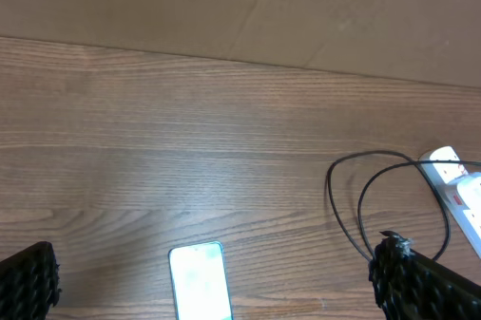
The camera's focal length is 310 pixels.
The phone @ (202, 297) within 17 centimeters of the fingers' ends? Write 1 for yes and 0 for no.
0
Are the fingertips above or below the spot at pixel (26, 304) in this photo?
above
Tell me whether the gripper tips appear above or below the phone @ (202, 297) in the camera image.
above
